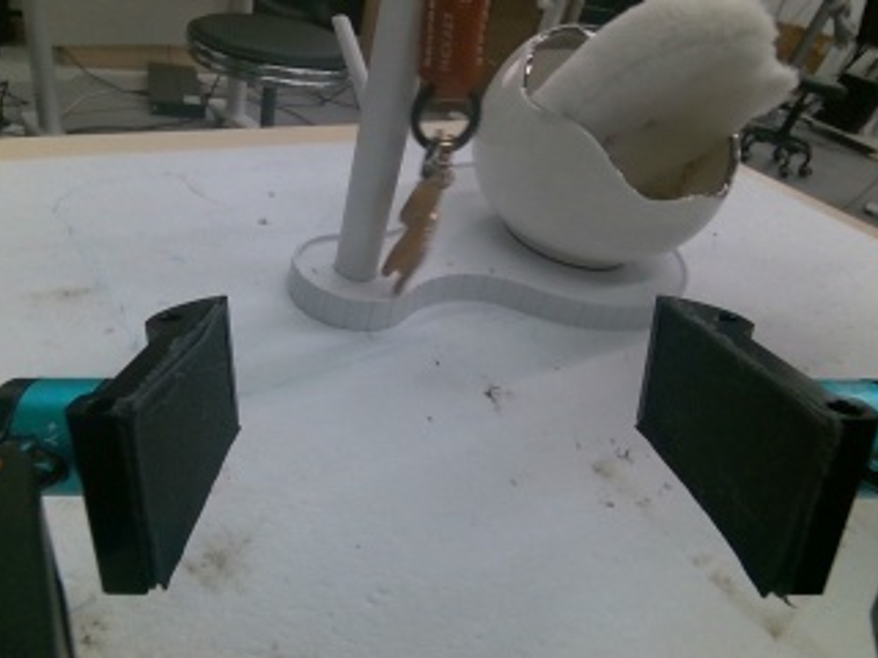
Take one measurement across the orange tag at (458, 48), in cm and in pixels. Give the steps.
True span ~ 2.0 cm
Opposite edges: (422, 44), (482, 51)
Span in the image = sqrt((482 - 422)**2 + (51 - 44)**2) = 60 px
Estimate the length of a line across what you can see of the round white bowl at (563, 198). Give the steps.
True span ~ 12.2 cm
Opposite edges: (488, 91), (692, 234)
Span in the image = sqrt((692 - 488)**2 + (234 - 91)**2) = 249 px
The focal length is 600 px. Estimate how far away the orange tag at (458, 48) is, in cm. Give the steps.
Distance = focal length * true span / span in the image = 600 * 2.0 / 60 = 20.0 cm
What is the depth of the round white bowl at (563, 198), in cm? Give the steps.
Distance = focal length * true span / span in the image = 600 * 12.2 / 249 = 29.4 cm
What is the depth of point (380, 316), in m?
0.26
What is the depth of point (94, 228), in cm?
27.8
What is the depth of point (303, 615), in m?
0.15
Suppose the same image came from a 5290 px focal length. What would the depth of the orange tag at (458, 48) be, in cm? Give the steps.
Distance = focal length * true span / span in the image = 5290 * 2.0 / 60 = 176.3 cm
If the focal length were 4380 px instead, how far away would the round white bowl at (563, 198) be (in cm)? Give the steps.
Distance = focal length * true span / span in the image = 4380 * 12.2 / 249 = 214.6 cm
